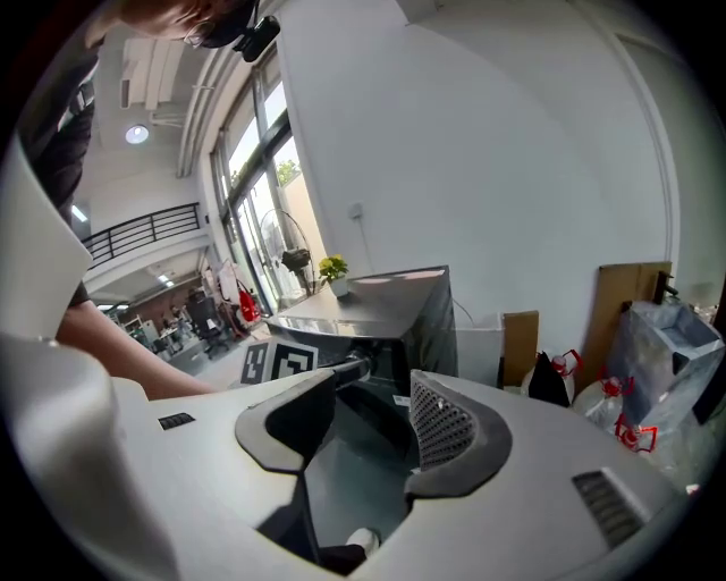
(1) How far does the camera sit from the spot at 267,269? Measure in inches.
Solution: 101.5 inches
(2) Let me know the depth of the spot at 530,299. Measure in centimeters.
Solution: 72.5 centimeters
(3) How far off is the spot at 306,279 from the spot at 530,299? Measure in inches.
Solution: 60.5 inches
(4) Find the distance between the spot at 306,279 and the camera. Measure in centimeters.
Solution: 137.5 centimeters
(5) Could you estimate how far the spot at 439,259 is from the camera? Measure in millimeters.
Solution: 931 millimeters
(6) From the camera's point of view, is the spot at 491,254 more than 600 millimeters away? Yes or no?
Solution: Yes
